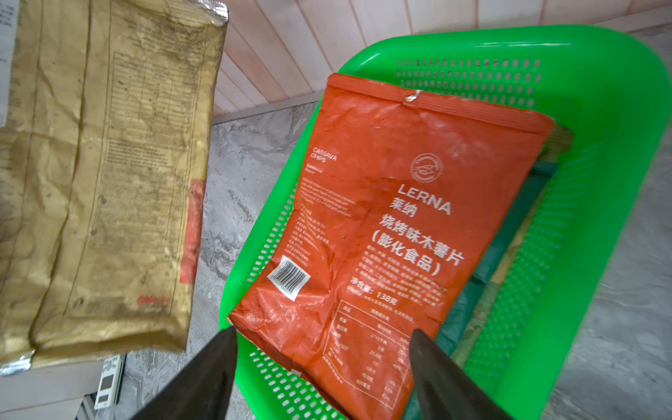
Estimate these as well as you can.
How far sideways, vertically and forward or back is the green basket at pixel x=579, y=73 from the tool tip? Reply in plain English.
The move is 0.184 metres to the right, 0.093 metres up and 0.132 metres forward.

